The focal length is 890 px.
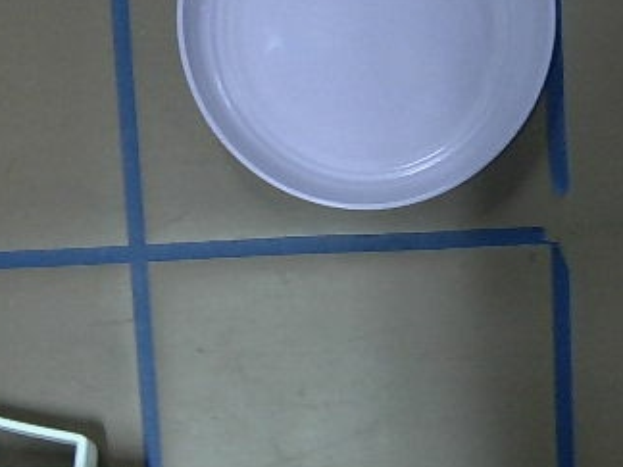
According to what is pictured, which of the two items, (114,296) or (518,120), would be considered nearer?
(518,120)

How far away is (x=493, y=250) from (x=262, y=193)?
13.5cm

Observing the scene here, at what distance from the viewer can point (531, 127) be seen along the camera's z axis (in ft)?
1.619

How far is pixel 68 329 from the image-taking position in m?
0.525

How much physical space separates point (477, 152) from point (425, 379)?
5.20 inches

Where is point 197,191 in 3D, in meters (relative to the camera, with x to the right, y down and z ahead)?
(-0.064, -0.024, 0.514)

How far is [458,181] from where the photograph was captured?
47.2 cm

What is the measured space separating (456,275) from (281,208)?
0.106m

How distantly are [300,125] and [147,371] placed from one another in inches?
6.58

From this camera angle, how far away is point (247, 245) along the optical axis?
0.512 m

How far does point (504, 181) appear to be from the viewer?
49.6 cm

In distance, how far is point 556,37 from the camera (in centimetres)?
49.1

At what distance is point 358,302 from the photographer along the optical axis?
1.662 ft

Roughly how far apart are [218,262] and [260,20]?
0.448ft

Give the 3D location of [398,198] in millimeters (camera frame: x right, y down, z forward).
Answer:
(47, -19, 480)

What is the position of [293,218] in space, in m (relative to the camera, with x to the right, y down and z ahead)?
(-0.010, -0.009, 0.509)

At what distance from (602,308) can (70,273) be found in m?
0.305

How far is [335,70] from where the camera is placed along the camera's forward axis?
0.500 meters

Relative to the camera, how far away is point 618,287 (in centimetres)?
49.1

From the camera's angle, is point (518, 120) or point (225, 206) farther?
point (225, 206)
